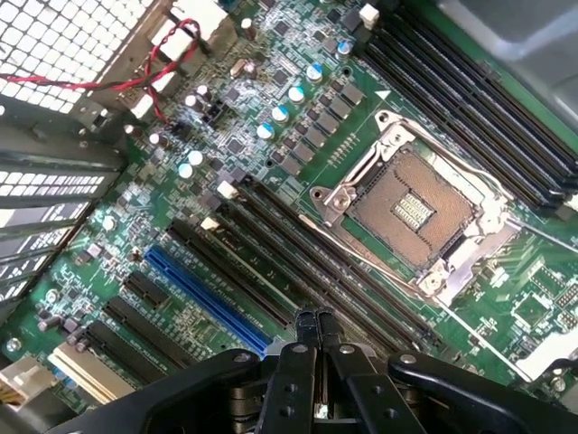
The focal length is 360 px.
* **the empty processor socket grasp width (cm):** 6
* **camera range to the empty processor socket (cm):** 20
